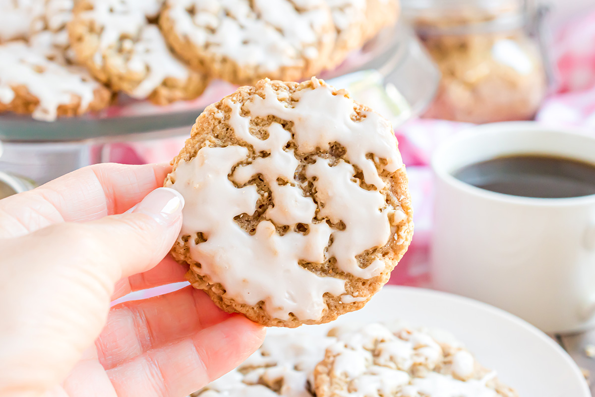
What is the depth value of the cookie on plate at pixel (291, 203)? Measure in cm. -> 28cm
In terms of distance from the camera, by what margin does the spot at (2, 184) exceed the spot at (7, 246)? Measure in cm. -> 10cm
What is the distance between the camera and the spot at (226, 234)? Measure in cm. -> 28cm
